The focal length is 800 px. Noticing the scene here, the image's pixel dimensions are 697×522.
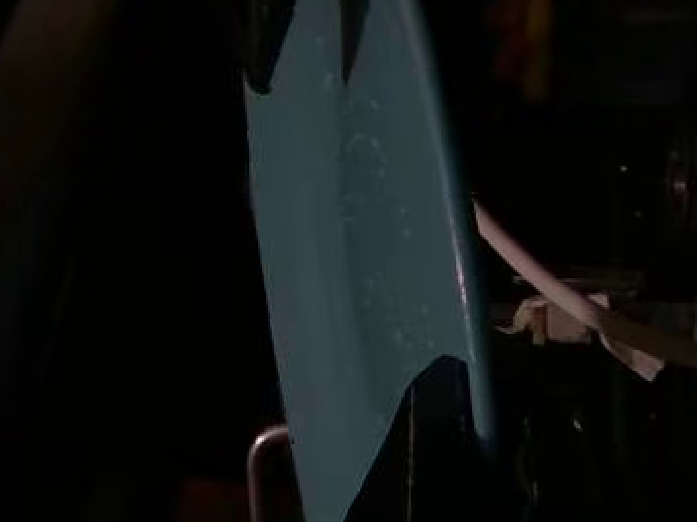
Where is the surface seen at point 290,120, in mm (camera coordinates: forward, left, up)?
(203, 14, 35)

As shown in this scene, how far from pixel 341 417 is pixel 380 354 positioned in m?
0.054

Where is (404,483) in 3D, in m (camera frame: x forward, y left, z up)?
(0.076, -0.005, -0.021)

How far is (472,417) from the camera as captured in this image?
82 millimetres

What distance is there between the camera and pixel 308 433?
0.234 m

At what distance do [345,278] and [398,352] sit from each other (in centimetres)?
4.8

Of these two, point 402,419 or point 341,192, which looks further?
point 341,192

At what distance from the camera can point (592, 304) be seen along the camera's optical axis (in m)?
0.254

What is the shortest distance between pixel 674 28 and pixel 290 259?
1.318ft

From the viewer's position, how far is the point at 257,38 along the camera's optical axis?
184 mm

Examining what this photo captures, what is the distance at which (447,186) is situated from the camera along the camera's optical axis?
0.087m

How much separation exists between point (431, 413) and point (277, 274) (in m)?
0.168

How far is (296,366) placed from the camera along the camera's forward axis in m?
0.239

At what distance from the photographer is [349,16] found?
0.450 ft

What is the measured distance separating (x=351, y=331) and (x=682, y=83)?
0.425 m

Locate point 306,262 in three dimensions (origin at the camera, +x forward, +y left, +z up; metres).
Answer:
(0.221, 0.011, -0.001)

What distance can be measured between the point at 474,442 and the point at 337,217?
105 millimetres

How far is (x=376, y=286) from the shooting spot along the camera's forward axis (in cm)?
15.1

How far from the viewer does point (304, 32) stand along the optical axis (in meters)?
0.178
